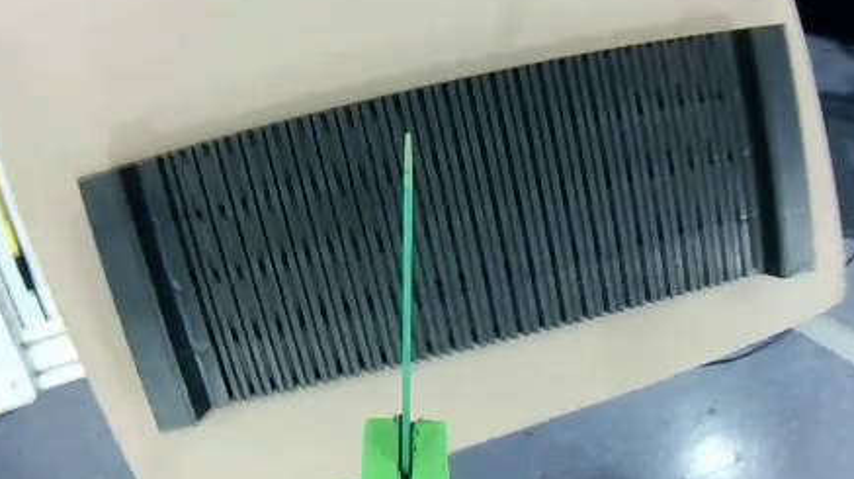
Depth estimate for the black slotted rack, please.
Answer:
45.7 cm
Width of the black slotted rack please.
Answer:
17.8 cm
